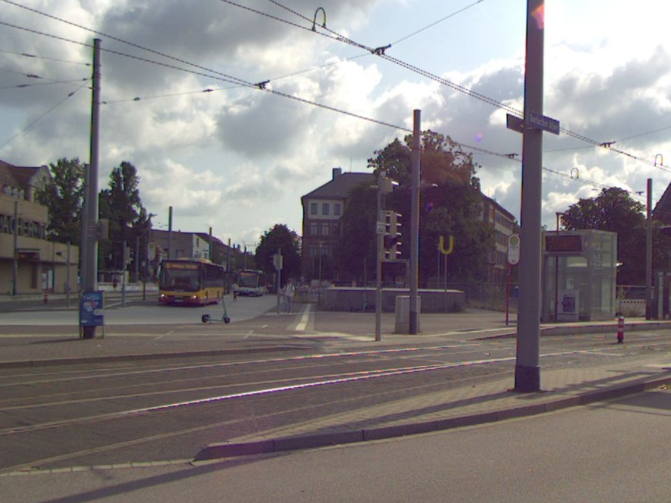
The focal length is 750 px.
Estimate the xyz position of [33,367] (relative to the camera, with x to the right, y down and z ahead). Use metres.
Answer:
(-5.04, 1.88, 12.82)

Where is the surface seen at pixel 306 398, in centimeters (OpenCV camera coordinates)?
(-38, 189, 1006)

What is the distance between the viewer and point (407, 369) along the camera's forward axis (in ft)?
44.7

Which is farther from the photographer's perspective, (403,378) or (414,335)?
(414,335)

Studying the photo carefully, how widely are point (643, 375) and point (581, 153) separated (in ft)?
11.7

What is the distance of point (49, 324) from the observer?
22483 millimetres

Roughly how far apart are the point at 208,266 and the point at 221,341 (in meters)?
30.0

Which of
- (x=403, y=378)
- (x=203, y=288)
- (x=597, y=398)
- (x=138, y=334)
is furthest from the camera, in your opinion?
(x=203, y=288)

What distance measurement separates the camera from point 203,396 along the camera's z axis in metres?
10.1

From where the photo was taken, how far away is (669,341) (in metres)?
21.9

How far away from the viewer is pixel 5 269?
62.7m

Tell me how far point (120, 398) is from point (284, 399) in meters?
2.11

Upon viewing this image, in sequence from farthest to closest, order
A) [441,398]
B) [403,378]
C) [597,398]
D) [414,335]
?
[414,335] > [403,378] > [597,398] > [441,398]

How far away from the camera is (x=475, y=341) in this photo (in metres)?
20.2

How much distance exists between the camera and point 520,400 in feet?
29.7

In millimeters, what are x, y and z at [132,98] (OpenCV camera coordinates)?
(-5549, -4028, 21094)

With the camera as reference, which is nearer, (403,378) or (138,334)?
(403,378)

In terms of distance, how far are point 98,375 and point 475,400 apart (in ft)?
20.0

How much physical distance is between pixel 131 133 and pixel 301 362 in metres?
9.71

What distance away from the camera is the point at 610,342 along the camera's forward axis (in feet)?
68.4

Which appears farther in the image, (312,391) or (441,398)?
(312,391)

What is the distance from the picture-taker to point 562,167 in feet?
37.0

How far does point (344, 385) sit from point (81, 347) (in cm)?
606
